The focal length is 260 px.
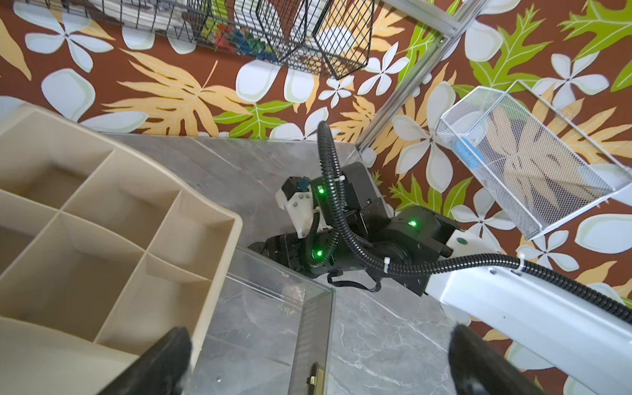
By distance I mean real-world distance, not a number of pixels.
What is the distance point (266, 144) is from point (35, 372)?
22.43 inches

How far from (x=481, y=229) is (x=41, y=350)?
0.73 m

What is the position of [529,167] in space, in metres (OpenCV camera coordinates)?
(0.440, -0.058, 0.545)

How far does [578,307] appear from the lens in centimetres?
20.6

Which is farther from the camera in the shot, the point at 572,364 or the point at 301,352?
the point at 301,352

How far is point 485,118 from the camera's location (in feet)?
1.99

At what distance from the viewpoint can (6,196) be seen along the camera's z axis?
14.8 cm

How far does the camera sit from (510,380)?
0.224 ft

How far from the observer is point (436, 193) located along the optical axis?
0.72m

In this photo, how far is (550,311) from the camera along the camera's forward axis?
213 mm

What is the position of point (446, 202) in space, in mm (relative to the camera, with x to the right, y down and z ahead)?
(345, 12, 701)

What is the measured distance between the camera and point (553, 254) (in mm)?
527

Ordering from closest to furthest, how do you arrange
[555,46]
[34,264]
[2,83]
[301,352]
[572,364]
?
[34,264] < [572,364] < [301,352] < [2,83] < [555,46]

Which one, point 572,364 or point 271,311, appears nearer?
point 572,364

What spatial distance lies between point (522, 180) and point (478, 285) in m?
0.44

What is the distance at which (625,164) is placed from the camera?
435mm

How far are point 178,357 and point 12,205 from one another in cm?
15.0
